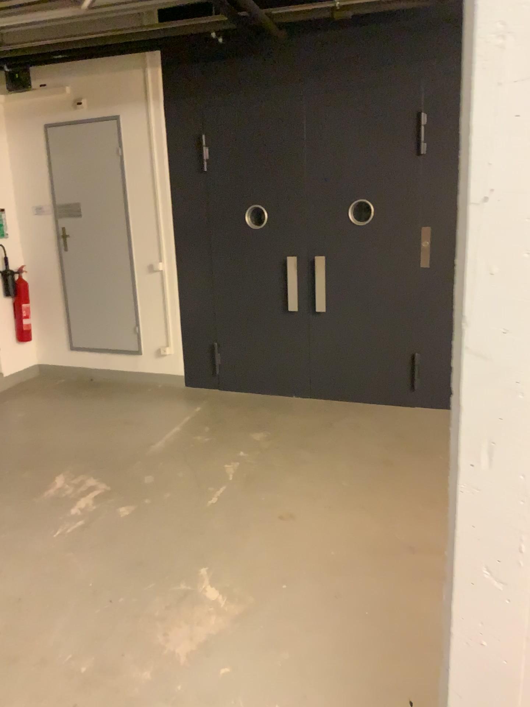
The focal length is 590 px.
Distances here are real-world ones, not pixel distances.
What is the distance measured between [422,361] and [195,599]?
2845 millimetres

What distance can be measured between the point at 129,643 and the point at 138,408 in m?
2.84

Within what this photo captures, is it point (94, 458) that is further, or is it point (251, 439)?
point (251, 439)

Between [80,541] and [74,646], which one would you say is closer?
[74,646]

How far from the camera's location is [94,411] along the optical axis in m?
4.89

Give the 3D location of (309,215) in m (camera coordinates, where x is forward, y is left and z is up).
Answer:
(4.73, -0.36, 1.04)

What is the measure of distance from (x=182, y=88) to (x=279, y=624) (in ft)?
13.9

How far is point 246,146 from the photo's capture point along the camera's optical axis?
15.8 feet

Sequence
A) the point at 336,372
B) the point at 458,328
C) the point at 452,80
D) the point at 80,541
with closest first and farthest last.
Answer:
the point at 458,328 < the point at 80,541 < the point at 452,80 < the point at 336,372

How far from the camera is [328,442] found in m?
4.11

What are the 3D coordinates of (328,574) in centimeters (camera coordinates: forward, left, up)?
(258, -28, -100)

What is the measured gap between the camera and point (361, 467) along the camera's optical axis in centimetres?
369

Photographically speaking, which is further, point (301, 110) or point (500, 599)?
point (301, 110)

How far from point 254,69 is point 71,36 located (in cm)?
137

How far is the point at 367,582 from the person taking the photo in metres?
2.52

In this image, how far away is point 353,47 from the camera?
171 inches

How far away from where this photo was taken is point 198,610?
2.37 meters

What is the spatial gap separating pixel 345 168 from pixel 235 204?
3.22 feet

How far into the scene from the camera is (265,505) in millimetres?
3234

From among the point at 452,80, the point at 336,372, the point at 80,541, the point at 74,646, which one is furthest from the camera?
the point at 336,372

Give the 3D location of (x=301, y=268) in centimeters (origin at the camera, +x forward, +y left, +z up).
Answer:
(486, -30, 64)

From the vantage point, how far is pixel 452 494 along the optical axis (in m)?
0.78

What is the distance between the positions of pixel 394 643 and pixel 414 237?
10.1ft
